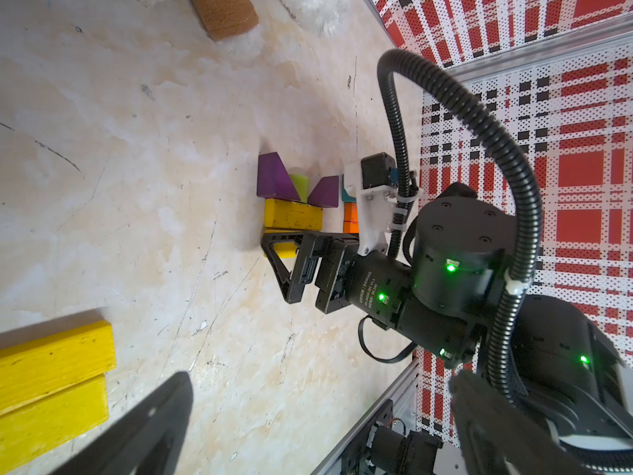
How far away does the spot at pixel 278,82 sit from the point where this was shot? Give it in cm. Estimated at 30.3 cm.
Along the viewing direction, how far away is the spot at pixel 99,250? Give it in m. I'd estimate 0.185 m.
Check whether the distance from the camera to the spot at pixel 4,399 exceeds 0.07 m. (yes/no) Yes
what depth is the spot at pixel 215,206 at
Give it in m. Roughly 0.250 m.
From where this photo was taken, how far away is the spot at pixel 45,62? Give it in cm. I'd say 15.9 cm.
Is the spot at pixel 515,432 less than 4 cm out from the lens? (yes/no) No
